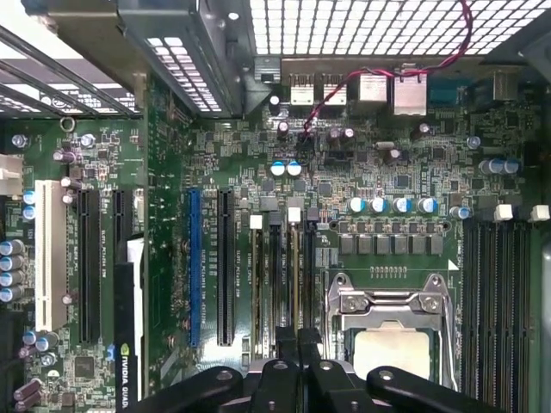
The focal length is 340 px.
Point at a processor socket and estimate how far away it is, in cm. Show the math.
Position in the image: (393, 344)
Edge pixels: (325, 330), (453, 331)
Size in the image = sqrt((453 - 325)**2 + (331 - 330)**2) = 128 px
Real size ~ 7.4 cm
Distance = focal length * real size / size in the image = 340 * 7.4 / 128 = 19.7 cm
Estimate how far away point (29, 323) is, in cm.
20.1
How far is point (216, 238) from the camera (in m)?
0.203
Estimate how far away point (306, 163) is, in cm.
20.2
